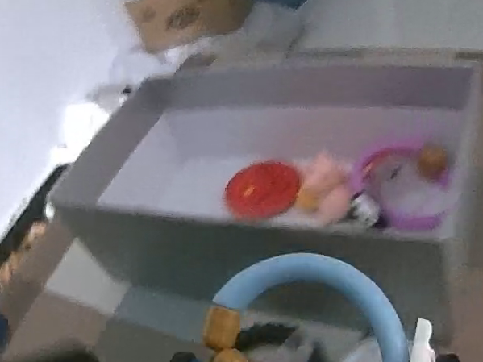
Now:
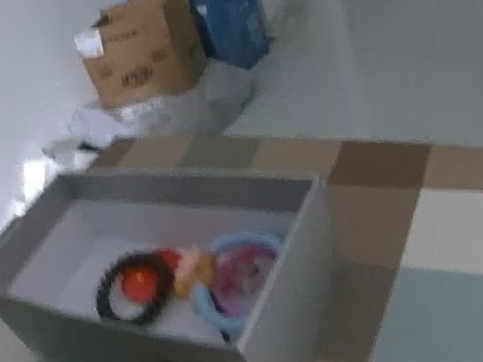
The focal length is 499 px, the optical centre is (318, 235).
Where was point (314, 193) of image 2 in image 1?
[476, 81]
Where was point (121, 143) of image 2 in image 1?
[197, 61]
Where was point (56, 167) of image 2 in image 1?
[100, 112]
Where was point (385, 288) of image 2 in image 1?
out of view
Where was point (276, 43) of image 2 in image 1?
out of view
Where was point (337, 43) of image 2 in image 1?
out of view
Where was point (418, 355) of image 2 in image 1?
out of view
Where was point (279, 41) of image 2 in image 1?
out of view
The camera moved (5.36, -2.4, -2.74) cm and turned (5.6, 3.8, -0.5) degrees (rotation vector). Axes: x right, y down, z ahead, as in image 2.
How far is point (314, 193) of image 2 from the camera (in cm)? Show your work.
Same point in image 1: (476, 81)
Lens distortion: too large to triangulate
Depth by eye ≈ 22.2 cm
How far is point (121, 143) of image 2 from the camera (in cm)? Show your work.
Same point in image 1: (197, 61)
Lens distortion: too large to triangulate
Depth by eye ≈ 42.2 cm
